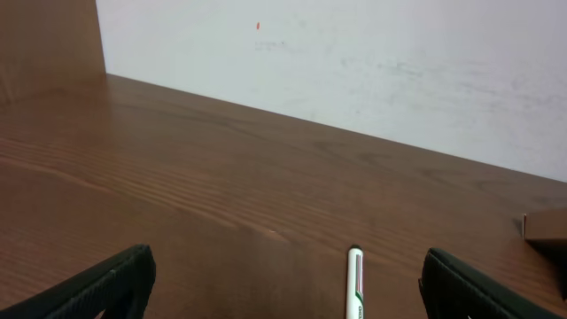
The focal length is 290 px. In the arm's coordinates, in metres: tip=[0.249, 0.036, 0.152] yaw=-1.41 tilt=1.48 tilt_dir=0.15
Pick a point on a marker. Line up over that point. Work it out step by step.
Marker: at (355, 305)
Spot straight below the gripper: below the image
Offset right in the image ≈ 0.089 m
Offset up in the image ≈ 0.088 m
Image right, in the arm's axes = (cos(yaw), sin(yaw)) = (cos(-1.41), sin(-1.41)) = (0.160, -0.987)
Image up, in the arm's axes = (-sin(yaw), cos(yaw)) = (0.987, 0.160)
Move = offset right × image right + offset up × image up = 0.089 × (0.160, -0.987) + 0.088 × (0.987, 0.160) = (0.101, -0.074) m
Goal = tip + move = (0.249, 0.036) + (0.101, -0.074) = (0.350, -0.038) m
Length of the move = √(0.101² + (-0.074)²) = 0.125 m
Lined up already (within 0.02 m)? 0.125 ≥ 0.02, so no
